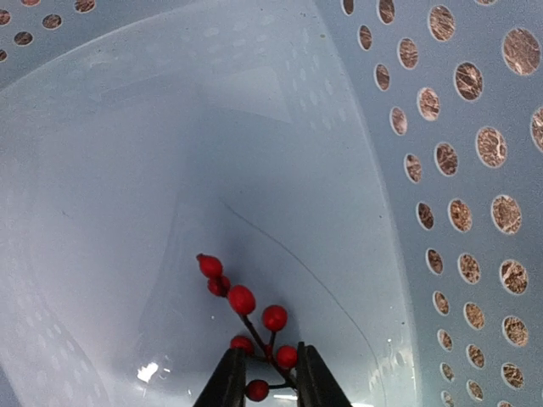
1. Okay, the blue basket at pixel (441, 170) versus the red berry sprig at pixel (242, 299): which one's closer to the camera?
the blue basket
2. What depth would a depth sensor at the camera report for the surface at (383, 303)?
0.098 m
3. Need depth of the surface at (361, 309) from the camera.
0.098 m
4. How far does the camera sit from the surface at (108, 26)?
0.090 m
